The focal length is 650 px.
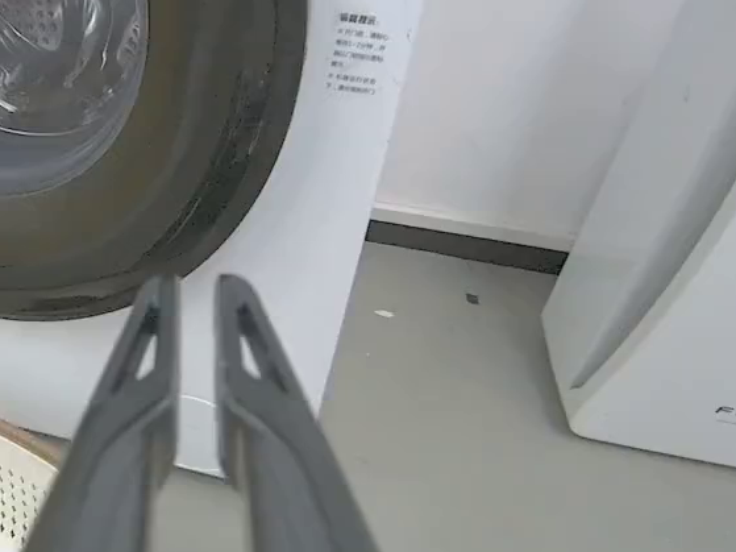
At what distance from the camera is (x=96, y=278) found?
1.490 feet

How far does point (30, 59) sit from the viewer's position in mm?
431

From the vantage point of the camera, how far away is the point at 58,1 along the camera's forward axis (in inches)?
16.00

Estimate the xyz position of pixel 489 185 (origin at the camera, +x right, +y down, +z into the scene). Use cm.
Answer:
(17.1, -13.5, 103.5)

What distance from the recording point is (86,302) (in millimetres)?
468

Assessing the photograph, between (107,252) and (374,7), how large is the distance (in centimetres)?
24.1

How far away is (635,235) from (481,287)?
12.89 inches

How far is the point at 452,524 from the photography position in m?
0.72

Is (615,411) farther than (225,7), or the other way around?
(615,411)

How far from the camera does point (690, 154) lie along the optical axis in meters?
0.68

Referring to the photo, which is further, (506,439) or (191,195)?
(506,439)

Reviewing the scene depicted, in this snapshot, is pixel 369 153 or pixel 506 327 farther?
pixel 506 327

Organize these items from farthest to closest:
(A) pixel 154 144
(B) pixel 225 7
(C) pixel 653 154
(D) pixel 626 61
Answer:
(D) pixel 626 61 > (C) pixel 653 154 > (A) pixel 154 144 > (B) pixel 225 7

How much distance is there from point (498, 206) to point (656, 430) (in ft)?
1.24

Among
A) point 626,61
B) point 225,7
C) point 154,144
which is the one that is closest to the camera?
point 225,7

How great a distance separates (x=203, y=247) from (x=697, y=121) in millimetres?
482

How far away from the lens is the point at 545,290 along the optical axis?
3.571 ft

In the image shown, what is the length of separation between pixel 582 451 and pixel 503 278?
319 mm

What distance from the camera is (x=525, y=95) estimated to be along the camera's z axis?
955 mm

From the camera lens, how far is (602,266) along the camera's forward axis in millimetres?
832

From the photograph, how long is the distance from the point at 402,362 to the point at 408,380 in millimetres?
29

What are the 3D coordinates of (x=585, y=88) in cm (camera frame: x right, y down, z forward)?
(27.6, -24.8, 95.0)

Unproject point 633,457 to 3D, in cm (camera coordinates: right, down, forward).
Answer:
(29.5, 20.8, 85.5)
